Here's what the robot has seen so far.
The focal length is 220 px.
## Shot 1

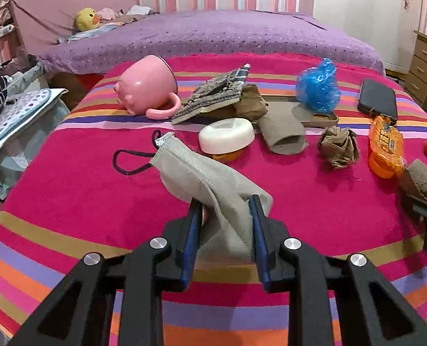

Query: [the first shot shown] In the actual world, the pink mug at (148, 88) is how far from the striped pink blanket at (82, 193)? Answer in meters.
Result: 0.159 m
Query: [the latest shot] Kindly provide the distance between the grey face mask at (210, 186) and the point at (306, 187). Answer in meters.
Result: 0.131 m
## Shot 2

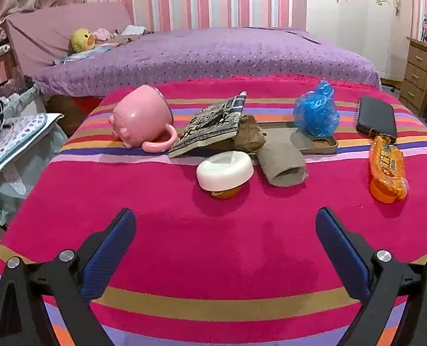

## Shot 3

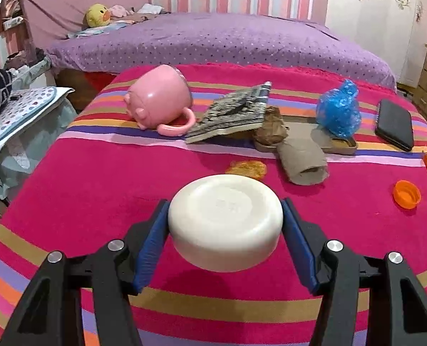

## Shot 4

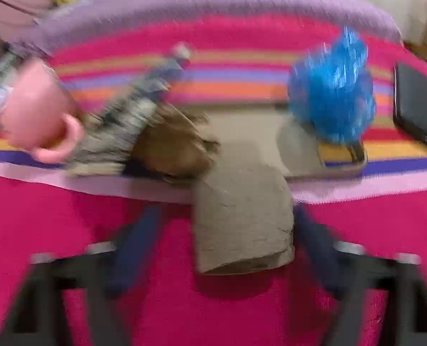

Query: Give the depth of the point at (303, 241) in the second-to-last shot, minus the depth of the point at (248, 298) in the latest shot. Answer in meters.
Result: -0.021 m
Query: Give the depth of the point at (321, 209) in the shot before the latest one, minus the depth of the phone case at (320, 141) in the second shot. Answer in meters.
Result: -0.098 m
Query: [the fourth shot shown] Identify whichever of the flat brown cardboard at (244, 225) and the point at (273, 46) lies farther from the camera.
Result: The point at (273, 46)
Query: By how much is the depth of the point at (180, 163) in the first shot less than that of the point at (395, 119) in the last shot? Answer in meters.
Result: 0.045 m
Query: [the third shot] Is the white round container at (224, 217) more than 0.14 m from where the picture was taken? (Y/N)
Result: N
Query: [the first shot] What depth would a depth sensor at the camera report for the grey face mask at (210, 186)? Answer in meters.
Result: 0.108 m
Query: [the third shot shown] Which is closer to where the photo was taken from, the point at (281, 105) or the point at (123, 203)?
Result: The point at (123, 203)
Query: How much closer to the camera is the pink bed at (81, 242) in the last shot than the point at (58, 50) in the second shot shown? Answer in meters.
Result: 1.107 m
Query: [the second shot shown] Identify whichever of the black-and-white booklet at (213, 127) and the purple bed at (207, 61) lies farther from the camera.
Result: The purple bed
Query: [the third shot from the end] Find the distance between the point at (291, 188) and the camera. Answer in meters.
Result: 0.230 m
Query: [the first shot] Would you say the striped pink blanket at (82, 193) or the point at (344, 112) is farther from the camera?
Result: The point at (344, 112)
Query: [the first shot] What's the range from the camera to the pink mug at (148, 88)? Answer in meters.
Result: 0.270 m
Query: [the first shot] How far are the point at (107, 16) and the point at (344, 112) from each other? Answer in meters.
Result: 2.218 m
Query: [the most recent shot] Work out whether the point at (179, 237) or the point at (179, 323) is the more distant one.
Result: The point at (179, 237)
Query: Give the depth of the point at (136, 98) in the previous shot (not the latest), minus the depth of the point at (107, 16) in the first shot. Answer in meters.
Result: -1.268 m
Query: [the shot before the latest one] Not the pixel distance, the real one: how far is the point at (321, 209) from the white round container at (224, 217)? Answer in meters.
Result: 0.139 m
